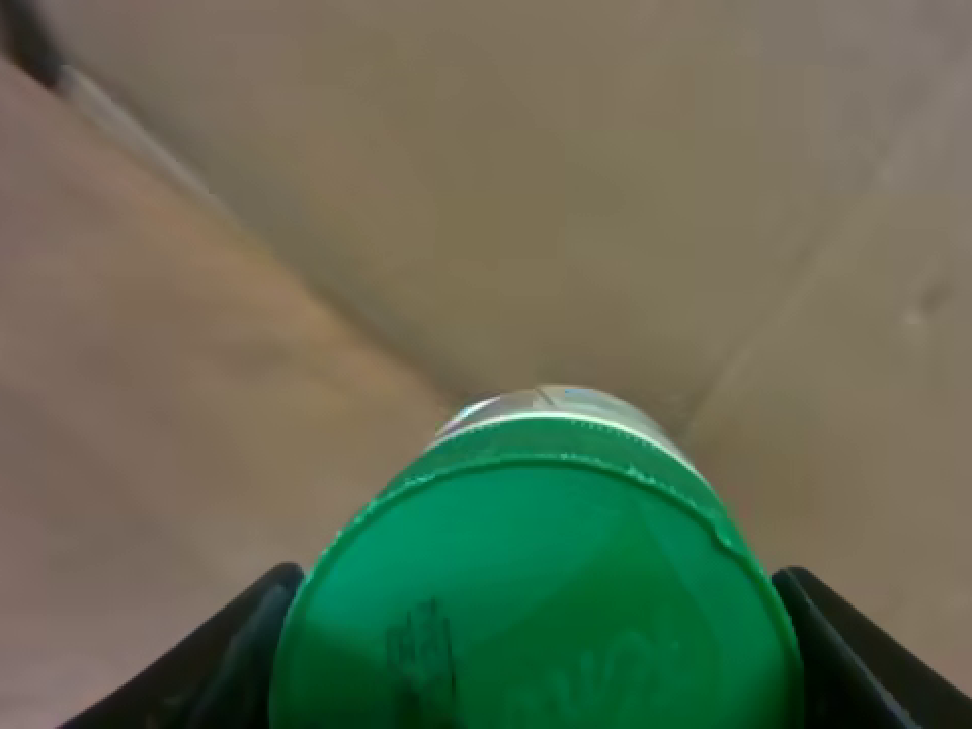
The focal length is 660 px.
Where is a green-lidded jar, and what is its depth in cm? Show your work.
Location: (535, 596)
Endpoints: (320, 557), (754, 557)
Apparent size = 754 − 320 = 434 px
Actual size ≈ 4.9 cm
Depth = focal length × actual size ÷ apparent size = 660 × 4.9 ÷ 434 = 7.5 cm
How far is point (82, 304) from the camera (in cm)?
39.4
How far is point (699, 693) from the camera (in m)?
0.074
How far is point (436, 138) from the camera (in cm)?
34.1
